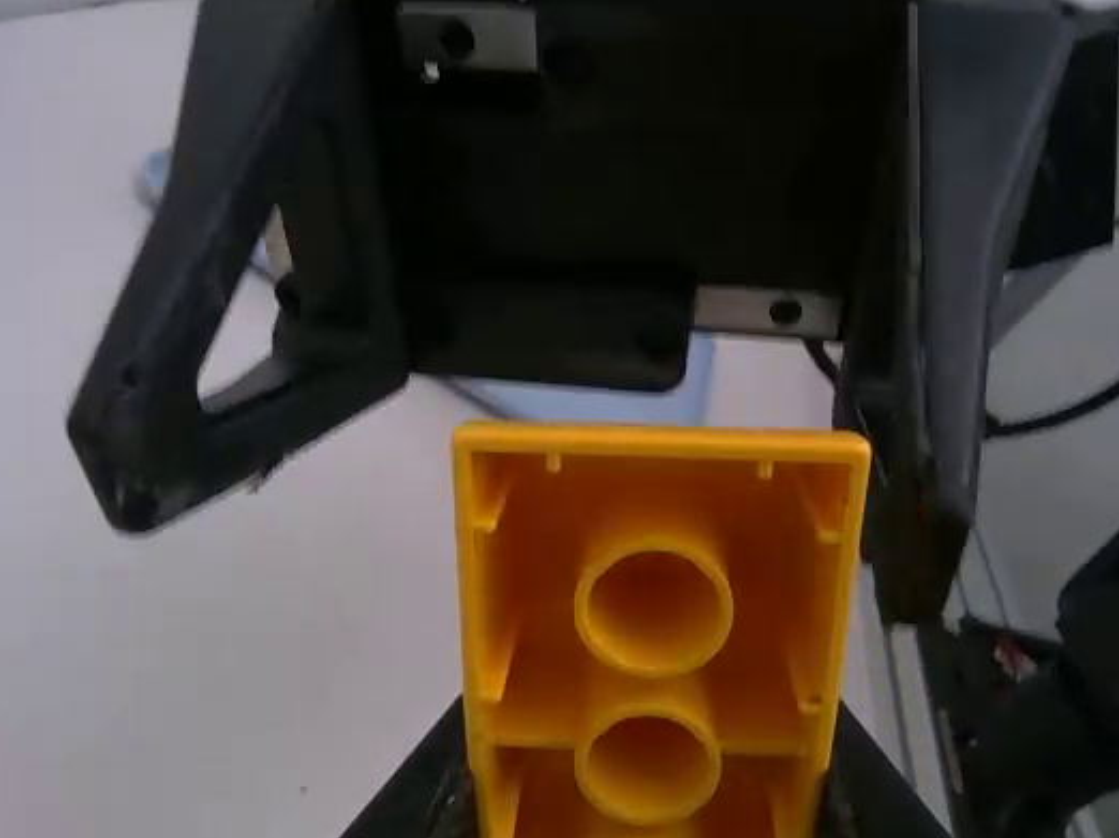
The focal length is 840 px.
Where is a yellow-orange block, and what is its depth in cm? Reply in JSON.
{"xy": [659, 577], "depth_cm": 7.9}
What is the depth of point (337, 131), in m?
0.122
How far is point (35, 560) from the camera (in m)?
0.297
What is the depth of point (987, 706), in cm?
48.9
